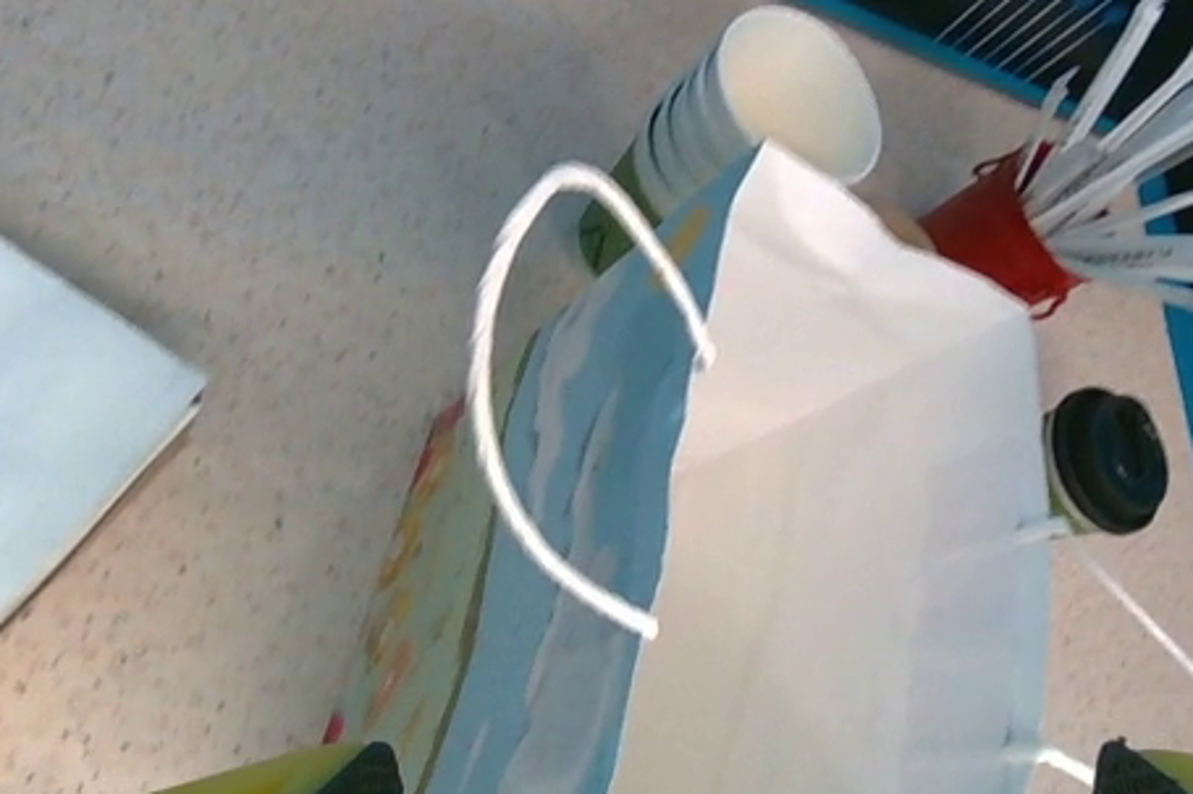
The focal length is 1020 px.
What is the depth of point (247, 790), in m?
0.079
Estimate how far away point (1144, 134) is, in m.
0.641
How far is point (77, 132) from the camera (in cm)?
43.9
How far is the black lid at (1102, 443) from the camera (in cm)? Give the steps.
Actual span ≈ 8.5 cm
Edges: (1076, 391), (1143, 525)
Apparent span = √((1143 − 1076)² + (525 − 391)²) = 150 px
Distance = focal length × actual span ÷ apparent span = 1020 × 8.5 ÷ 150 = 57.8 cm
